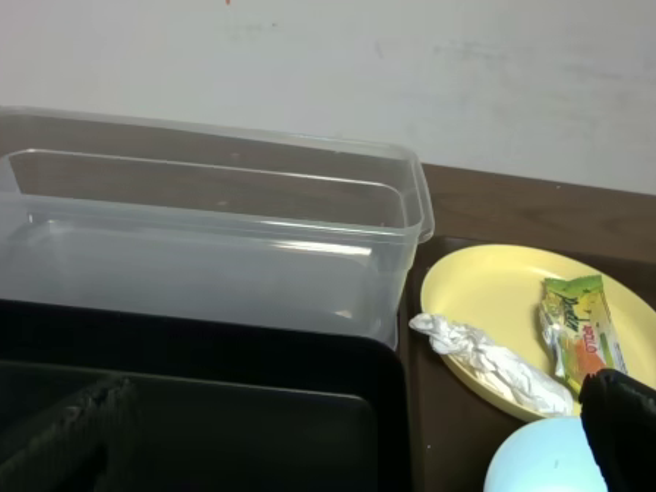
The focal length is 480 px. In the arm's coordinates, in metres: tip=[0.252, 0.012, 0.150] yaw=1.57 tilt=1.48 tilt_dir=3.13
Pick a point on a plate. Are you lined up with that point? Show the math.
Plate: pixel (482, 284)
Where the gripper would land if it went straight down: below the picture
Gap right in the picture ≈ 0.123 m
Gap up in the picture ≈ 0.248 m
Picture right, in the arm's axes = (cos(yaw), sin(yaw)) = (cos(1.57), sin(1.57)) = (0.001, 1.000)
Picture up, in the arm's axes = (-sin(yaw), cos(yaw)) = (-1.000, 0.001)
Move = gap right × picture right + gap up × picture up = 0.123 × (0.001, 1.000) + 0.248 × (-1.000, 0.001) = (-0.248, 0.123) m
Target = tip + move = (0.252, 0.012) + (-0.248, 0.123) = (0.004, 0.135) m
Distance to move = √((-0.248)² + 0.123²) = 0.277 m
Lined up (within 0.02 m)? 0.277 ≥ 0.02, so no
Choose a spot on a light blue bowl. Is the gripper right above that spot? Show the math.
Light blue bowl: pixel (545, 461)
Where the gripper would land if it went straight down: below the picture
Gap right in the picture ≈ 0.111 m
Gap up in the picture ≈ 0.076 m
Picture right, in the arm's axes = (cos(yaw), sin(yaw)) = (cos(1.57), sin(1.57)) = (0.001, 1.000)
Picture up, in the arm's axes = (-sin(yaw), cos(yaw)) = (-1.000, 0.001)
Move = gap right × picture right + gap up × picture up = 0.111 × (0.001, 1.000) + 0.076 × (-1.000, 0.001) = (-0.076, 0.111) m
Target = tip + move = (0.252, 0.012) + (-0.076, 0.111) = (0.176, 0.123) m
Distance to move = √((-0.076)² + 0.111²) = 0.135 m
Lined up (within 0.02 m)? 0.135 ≥ 0.02, so no
